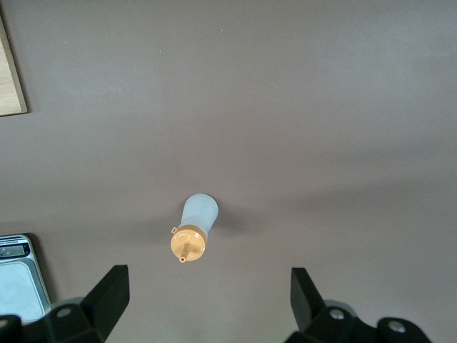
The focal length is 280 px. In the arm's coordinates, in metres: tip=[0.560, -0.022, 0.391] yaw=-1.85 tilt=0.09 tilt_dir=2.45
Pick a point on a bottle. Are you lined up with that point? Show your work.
Bottle: at (194, 229)
Where the gripper would land: (230, 163)
Error right in the image ≈ -0.053 m
Error up in the image ≈ -0.078 m
Image right, in the arm's axes = (cos(yaw), sin(yaw)) = (cos(-1.85), sin(-1.85)) = (-0.276, -0.961)
Image up, in the arm's axes = (-sin(yaw), cos(yaw)) = (0.961, -0.276)
Move = error right × image right + error up × image up = -0.053 × (-0.276, -0.961) + (-0.078) × (0.961, -0.276) = (-0.060, 0.072) m
Target = tip + move = (0.560, -0.022) + (-0.060, 0.072) = (0.500, 0.050) m
Distance to move = √((-0.060)² + 0.072²) = 0.094 m
Lined up (within 0.02 m)? 0.094 ≥ 0.02, so no
